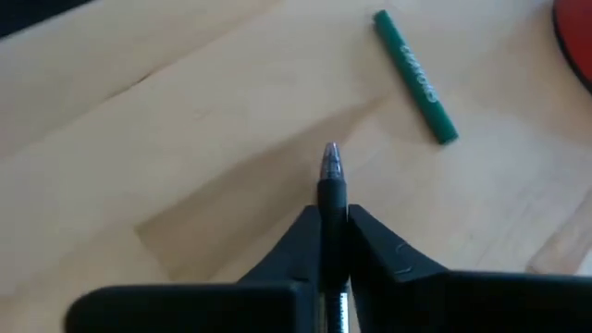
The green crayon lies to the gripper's right.
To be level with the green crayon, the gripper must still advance 21 mm.
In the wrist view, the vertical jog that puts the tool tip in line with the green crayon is 49 mm up.
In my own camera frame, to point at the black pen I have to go up.
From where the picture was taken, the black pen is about 86 mm away.
